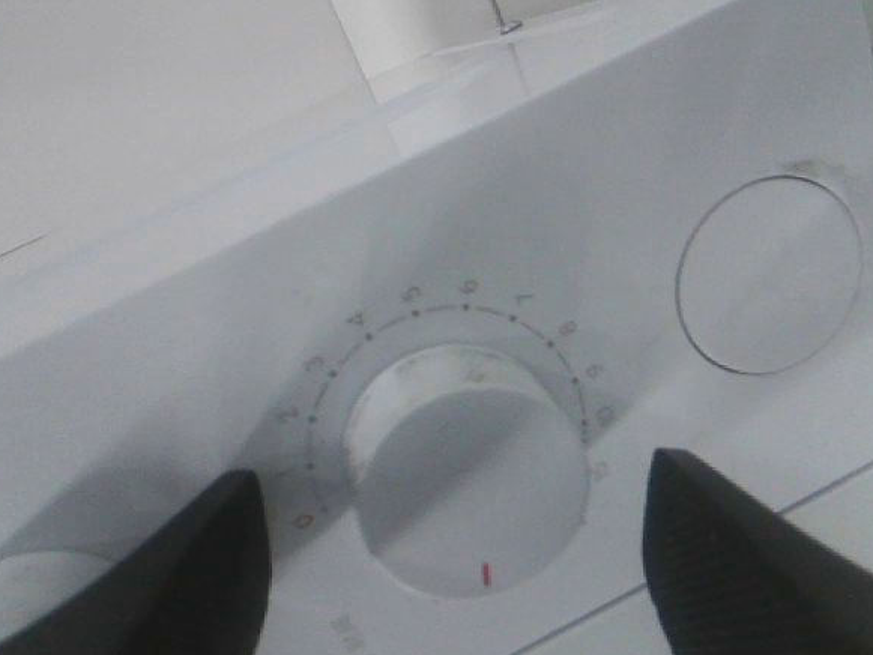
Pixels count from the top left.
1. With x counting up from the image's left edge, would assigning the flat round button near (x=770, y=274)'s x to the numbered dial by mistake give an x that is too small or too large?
Too large
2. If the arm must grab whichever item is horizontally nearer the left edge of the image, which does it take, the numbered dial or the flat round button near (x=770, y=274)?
The numbered dial
